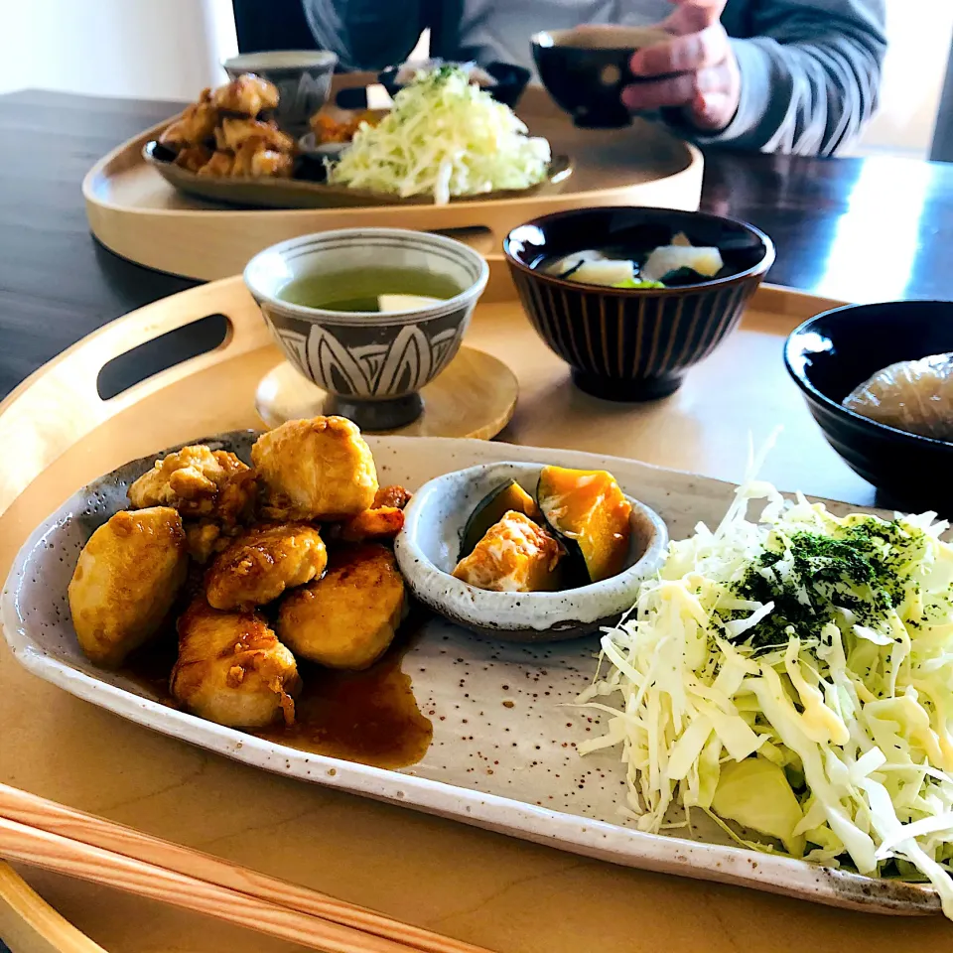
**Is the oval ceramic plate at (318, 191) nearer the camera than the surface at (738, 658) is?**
No.

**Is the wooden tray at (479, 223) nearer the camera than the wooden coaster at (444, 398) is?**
No.

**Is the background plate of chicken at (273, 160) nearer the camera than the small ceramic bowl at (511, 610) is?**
No.

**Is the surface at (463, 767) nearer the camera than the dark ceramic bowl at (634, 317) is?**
Yes.

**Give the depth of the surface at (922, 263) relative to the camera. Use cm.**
That's 77.5 centimetres.

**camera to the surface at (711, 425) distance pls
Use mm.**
I'd estimate 610 millimetres.

